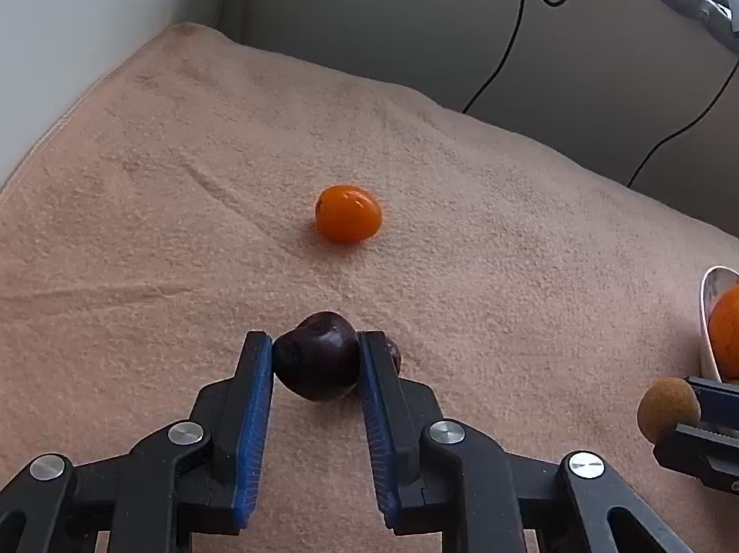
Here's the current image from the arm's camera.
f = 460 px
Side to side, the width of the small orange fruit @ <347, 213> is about 2.8 centimeters.
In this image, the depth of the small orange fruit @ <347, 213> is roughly 19.1 centimeters.
